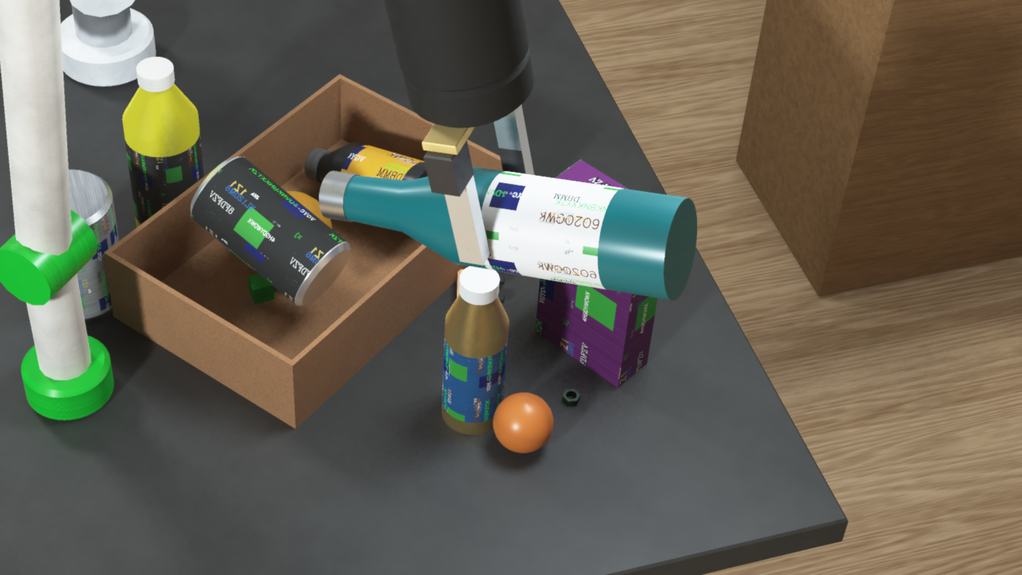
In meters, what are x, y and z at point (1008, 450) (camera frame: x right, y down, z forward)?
(0.645, 0.211, 2.273)

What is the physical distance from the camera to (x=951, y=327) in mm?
2425

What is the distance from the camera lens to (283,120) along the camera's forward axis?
5.091 feet

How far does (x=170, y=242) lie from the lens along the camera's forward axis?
148.9 centimetres

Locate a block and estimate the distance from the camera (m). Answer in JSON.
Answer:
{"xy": [260, 289], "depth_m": 1.481}

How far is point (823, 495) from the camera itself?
1.38m

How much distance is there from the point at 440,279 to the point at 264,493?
10.11 inches

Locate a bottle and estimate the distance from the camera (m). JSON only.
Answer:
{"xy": [474, 353], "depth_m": 1.339}

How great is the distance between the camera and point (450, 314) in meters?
1.34

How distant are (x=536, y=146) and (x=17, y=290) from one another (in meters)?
0.55

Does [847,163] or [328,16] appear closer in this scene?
[328,16]

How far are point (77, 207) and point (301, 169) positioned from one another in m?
0.26

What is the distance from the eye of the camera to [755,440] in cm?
141.9

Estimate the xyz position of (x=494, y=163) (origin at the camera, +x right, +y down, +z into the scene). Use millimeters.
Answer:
(-14, -108, 1537)

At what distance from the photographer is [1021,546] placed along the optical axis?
7.103 feet

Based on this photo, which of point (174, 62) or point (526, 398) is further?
point (174, 62)

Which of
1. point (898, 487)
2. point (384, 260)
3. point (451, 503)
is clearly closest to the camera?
point (451, 503)

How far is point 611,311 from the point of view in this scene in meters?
1.40
